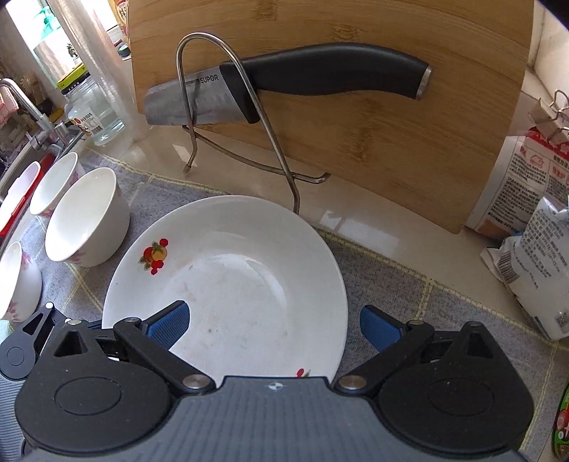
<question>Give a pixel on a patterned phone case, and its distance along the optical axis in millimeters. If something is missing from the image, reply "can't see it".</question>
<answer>can't see it</answer>
<question>Give the pixel coordinates of a knife. If something is missing from the image, reply "can't see it".</question>
<answer>(320, 76)</answer>
<question>Estimate depth: the upright wooden cutting board located at (391, 142). Reply in plain English. If something is missing from the image, reply "can't see it".</question>
<answer>The camera sees the upright wooden cutting board located at (391, 142) at a depth of 128 millimeters.</answer>
